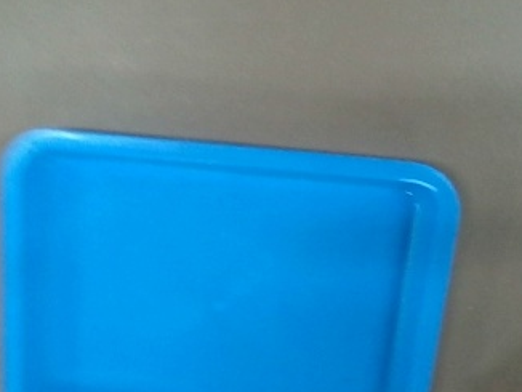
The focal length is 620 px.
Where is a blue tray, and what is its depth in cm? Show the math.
Pixel: (221, 306)
Edge pixels: (1, 284), (438, 329)
Span in the image = √((438 - 1)² + (329 - 284)²) = 439 px
Actual span ≈ 33.8 cm
Distance = focal length × actual span / span in the image = 620 × 33.8 / 439 = 47.7 cm
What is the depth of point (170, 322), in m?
0.503
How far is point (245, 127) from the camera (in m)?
0.464
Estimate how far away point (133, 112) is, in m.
0.465
